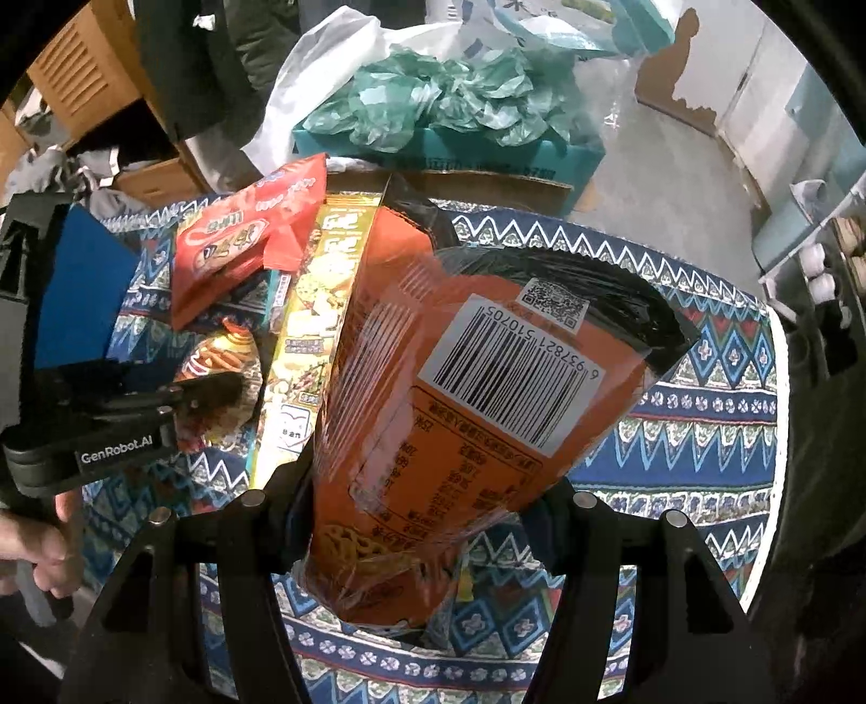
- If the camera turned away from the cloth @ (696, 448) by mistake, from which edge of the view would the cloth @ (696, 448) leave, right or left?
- right
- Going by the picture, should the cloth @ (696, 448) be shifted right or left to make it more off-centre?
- right
